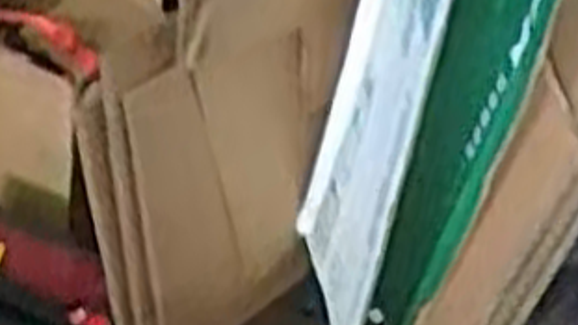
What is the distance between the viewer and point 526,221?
631 millimetres

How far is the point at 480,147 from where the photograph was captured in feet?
2.054

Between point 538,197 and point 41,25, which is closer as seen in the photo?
point 538,197

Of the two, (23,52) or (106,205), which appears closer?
(106,205)

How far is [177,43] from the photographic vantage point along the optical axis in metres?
0.631

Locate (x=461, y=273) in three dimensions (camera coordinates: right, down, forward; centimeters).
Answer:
(7.7, 5.0, 65.9)

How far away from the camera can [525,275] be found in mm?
648

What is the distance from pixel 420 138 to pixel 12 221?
28.2 centimetres

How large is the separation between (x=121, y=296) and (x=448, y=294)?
0.151 metres

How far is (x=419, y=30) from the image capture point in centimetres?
59.0

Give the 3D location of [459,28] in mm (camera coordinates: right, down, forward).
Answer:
(68, -53, 583)

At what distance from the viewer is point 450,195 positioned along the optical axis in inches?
25.26

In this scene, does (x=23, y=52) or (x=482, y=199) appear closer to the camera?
(x=482, y=199)

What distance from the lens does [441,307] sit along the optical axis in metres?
0.671

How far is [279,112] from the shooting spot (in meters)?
0.751

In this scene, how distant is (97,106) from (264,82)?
0.115 metres

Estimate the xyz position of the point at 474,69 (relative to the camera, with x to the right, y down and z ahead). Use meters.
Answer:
(0.076, -0.038, 0.603)

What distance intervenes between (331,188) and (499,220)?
120mm

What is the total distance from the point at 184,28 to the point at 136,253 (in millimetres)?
109

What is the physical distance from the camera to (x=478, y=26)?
59.3 centimetres

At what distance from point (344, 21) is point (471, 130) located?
0.114 metres
